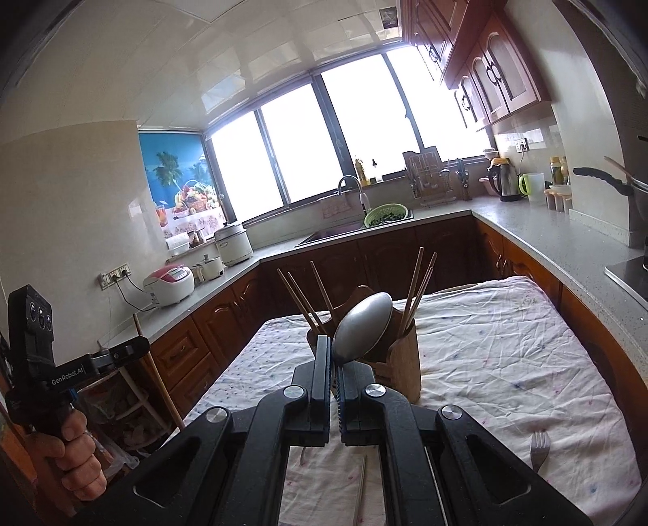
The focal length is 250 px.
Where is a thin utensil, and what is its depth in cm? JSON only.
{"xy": [406, 309], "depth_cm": 28.3}
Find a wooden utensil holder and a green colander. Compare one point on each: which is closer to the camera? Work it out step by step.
Wooden utensil holder: pixel (395, 362), depth ≈ 27.4 cm
Green colander: pixel (381, 214), depth ≈ 167.9 cm
Comparison: 27.4 < 167.9
Closer: wooden utensil holder
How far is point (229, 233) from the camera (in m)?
1.775
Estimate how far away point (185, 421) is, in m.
0.410
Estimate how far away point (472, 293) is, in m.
0.541
